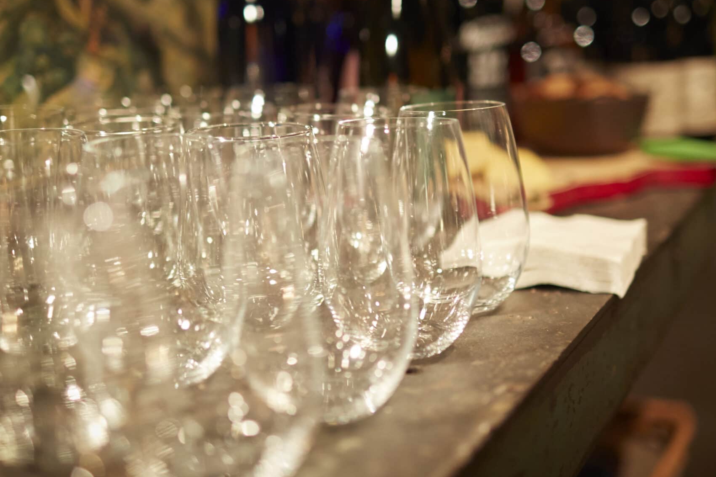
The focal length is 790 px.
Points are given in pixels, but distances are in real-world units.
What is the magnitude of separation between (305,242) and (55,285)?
15cm

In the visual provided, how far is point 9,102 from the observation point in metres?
0.82

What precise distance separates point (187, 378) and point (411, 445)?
0.40 ft

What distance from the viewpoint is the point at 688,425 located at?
1429 mm

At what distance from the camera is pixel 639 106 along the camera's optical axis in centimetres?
133

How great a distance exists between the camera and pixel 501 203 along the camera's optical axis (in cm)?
60

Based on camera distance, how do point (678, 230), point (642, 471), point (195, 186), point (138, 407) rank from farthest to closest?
point (642, 471), point (678, 230), point (195, 186), point (138, 407)

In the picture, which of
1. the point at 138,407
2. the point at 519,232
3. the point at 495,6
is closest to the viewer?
the point at 138,407

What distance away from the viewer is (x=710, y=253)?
1.14 metres

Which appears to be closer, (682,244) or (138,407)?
(138,407)

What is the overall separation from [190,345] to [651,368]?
102 inches

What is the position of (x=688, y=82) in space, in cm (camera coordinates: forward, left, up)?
(154, -65, 31)

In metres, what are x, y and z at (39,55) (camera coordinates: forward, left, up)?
(0.87, 0.35, 0.20)

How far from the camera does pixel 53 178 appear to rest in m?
0.48

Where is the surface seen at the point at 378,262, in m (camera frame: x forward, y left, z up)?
(0.46, -0.01, -0.01)

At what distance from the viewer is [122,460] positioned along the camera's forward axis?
0.37 meters

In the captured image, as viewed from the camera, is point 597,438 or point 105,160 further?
point 597,438

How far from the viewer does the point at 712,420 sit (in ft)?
7.74

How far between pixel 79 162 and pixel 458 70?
38.7 inches

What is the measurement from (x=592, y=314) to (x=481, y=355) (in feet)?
0.41

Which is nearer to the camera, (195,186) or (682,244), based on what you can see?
(195,186)

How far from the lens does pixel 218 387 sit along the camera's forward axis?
374mm

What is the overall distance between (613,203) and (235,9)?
1.85ft
